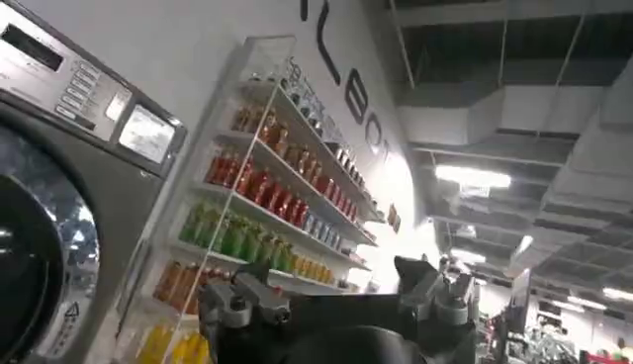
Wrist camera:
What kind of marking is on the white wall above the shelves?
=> Large dark lettering
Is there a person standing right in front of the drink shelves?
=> No, nobody is standing in front of the shelves.
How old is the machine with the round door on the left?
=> I can't tell its age from this photo.
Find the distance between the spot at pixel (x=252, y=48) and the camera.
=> 1.72 metres
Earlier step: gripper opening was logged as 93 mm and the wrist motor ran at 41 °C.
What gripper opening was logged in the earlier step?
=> The gripper opening was logged as 93 mm.
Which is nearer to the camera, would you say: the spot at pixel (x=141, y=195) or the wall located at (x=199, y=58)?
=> The spot at pixel (x=141, y=195)
